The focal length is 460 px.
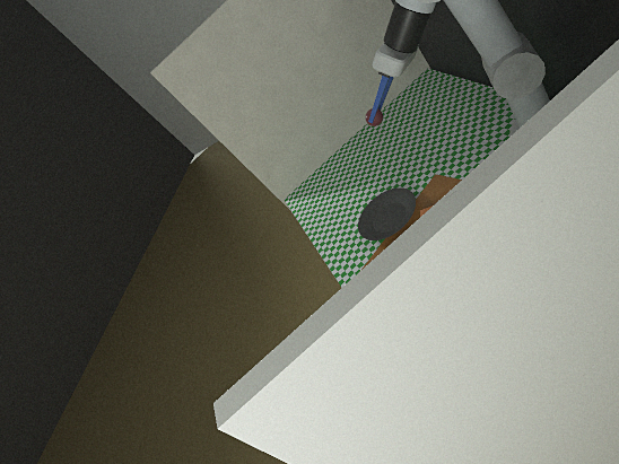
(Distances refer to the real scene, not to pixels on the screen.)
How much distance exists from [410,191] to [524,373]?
0.80m

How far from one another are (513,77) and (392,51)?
239 mm

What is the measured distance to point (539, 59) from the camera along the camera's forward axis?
82.6cm

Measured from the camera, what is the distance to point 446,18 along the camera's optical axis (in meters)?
1.16

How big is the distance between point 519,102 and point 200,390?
233.5 cm

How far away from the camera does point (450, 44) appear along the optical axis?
1253 millimetres

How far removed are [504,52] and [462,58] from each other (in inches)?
17.50

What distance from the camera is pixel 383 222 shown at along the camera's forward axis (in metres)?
1.15

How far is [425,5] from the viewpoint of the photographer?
79.5 centimetres

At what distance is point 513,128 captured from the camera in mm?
1016

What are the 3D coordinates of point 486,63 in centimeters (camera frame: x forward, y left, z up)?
(90.4, -36.0, 34.3)

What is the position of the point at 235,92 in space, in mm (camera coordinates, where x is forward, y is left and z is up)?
(1346, 217, 415)

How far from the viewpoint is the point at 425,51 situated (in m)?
1.43

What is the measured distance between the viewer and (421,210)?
1056 millimetres

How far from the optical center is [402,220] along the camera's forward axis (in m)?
1.10

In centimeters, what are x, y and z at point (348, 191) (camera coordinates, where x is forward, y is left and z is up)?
(134.3, -11.7, 12.1)

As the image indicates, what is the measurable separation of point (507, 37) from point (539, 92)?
0.474 ft

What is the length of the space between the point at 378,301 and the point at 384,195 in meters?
0.94
